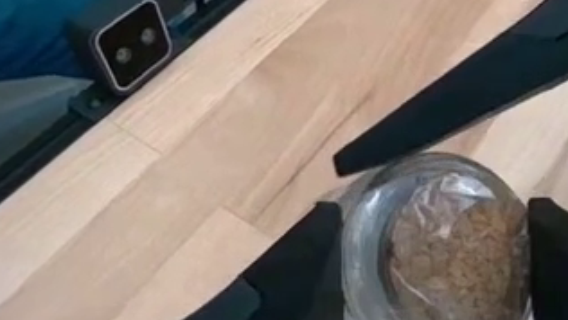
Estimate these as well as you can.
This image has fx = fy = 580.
Please determine how far apart the spot at (428,26) and the spot at (516,117) are. [mm] A rough figure will do. Leave out the unit.
=> 89
Please determine whether the spot at (270,275) is closer to the camera than the spot at (320,94). Yes or no?
=> yes
Tell which is farther away: the spot at (549,142) or the spot at (428,26).
=> spot at (428,26)
How much extra depth does the spot at (516,117) have over the spot at (470,311)? [mm] A rough figure will do. Leave out the unit.
=> 237
Let me check the distance from the spot at (270,275) to the spot at (470,311). [mm] A rough figure will do. Leave out the unit.
=> 36
Tell me how far into the scene the spot at (500,293) sits, measured from the camera. [mm] A rough figure will do. Leave out the unit.
=> 92
